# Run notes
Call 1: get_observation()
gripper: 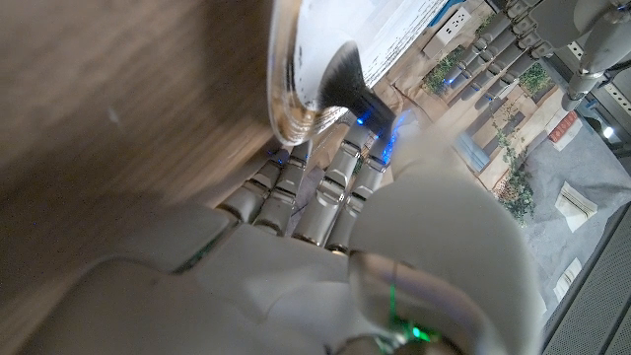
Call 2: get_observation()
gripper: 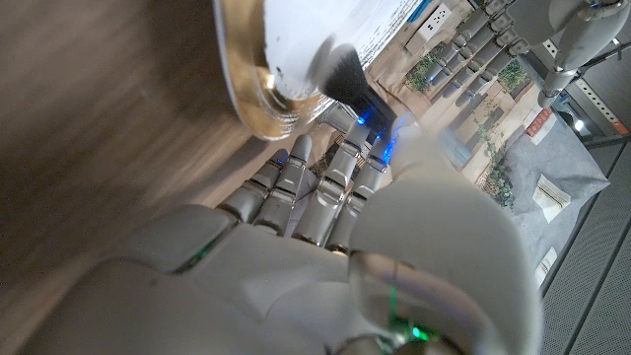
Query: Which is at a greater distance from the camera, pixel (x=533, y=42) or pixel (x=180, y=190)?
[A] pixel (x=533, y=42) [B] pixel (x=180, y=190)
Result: A
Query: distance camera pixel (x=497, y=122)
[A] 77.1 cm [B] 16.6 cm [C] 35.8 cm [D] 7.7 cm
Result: A
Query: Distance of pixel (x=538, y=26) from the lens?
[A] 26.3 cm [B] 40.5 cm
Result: A
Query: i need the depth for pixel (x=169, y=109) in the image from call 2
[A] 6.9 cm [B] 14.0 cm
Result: A
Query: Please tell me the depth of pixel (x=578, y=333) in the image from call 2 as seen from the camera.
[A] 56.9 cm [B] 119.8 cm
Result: B
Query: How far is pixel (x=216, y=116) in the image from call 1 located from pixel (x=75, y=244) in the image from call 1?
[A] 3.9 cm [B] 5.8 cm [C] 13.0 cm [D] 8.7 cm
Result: B
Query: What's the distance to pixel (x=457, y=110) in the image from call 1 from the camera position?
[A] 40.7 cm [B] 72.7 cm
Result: B
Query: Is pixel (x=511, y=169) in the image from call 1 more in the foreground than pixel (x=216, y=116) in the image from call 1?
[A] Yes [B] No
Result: B
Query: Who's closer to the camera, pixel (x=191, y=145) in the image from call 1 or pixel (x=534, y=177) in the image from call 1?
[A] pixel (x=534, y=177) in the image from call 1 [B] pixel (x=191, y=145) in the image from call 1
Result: B
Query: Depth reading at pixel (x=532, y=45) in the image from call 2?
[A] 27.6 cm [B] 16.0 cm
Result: A
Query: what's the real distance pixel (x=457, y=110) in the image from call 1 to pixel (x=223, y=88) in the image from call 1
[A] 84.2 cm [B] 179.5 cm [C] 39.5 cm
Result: A
